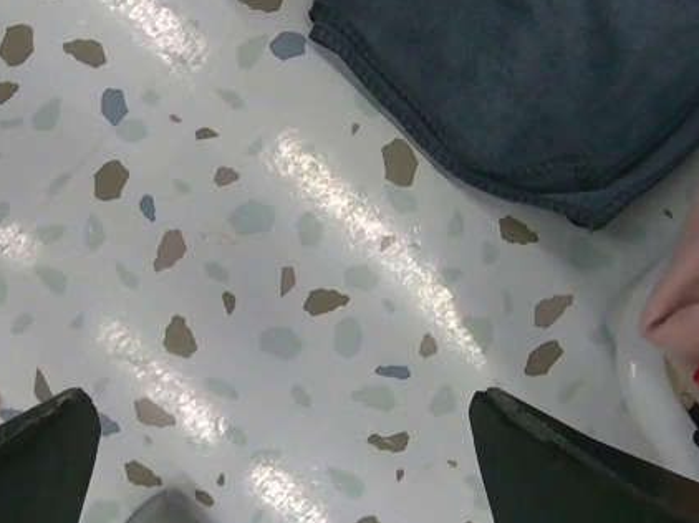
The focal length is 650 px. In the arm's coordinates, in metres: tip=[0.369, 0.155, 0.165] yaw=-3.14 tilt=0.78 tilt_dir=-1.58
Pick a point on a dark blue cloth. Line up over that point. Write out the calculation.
Dark blue cloth: at (560, 55)
Spot straight below the gripper: (281, 329)
Error right in the picture ≈ 0.119 m
Error up in the picture ≈ 0.119 m
Picture right, in the arm's axes = (cos(yaw), sin(yaw)) = (cos(-3.14), sin(-3.14)) = (-1.000, -0.002)
Picture up, in the arm's axes = (-sin(yaw), cos(yaw)) = (0.002, -1.000)
Move = error right × picture right + error up × picture up = 0.119 × (-1.000, -0.002) + 0.119 × (0.002, -1.000) = (-0.119, -0.119) m
Goal = tip + move = (0.369, 0.155) + (-0.119, -0.119) = (0.250, 0.036) m
Distance to move = √((-0.119)² + (-0.119)²) = 0.168 m
Already lined up (within 0.02 m)? 0.168 ≥ 0.02, so no
